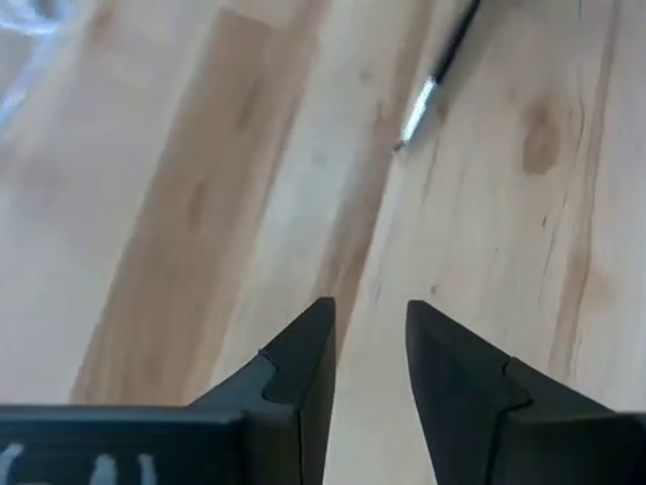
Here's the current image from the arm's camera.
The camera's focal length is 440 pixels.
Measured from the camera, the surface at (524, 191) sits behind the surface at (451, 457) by 11.4 centimetres.
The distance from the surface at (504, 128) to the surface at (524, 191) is 3.0 centimetres.
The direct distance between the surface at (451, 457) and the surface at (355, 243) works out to 10.6 centimetres.
